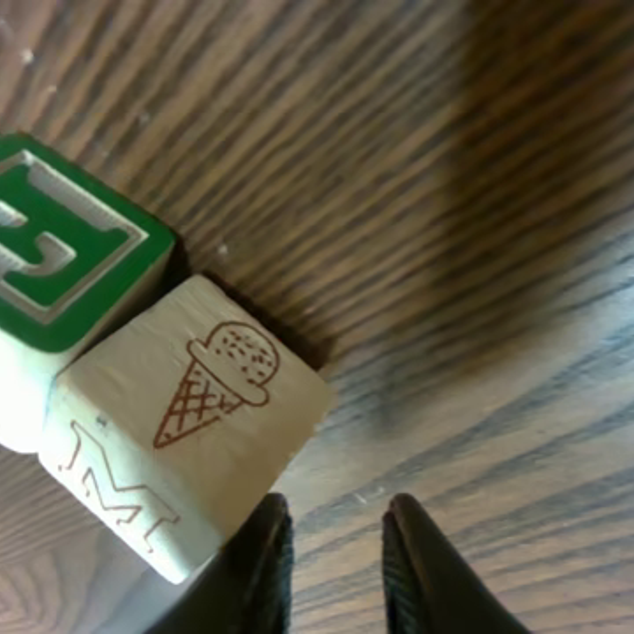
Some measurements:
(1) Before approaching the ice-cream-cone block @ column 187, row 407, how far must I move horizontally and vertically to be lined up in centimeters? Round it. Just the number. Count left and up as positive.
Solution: 2, 3
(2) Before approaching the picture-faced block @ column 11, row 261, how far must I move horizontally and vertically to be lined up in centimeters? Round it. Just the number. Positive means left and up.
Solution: 4, 5
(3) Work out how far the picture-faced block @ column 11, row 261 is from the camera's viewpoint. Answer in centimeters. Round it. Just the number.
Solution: 8
